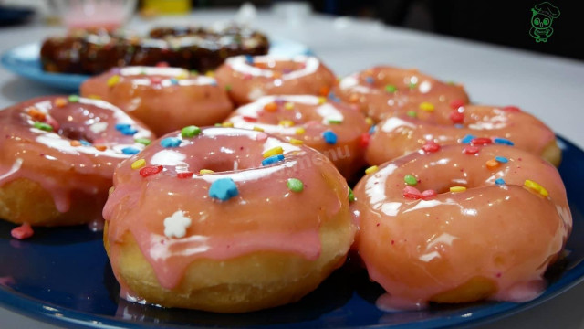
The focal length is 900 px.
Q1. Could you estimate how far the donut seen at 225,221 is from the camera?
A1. 29.6 cm

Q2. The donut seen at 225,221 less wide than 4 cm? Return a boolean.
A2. false

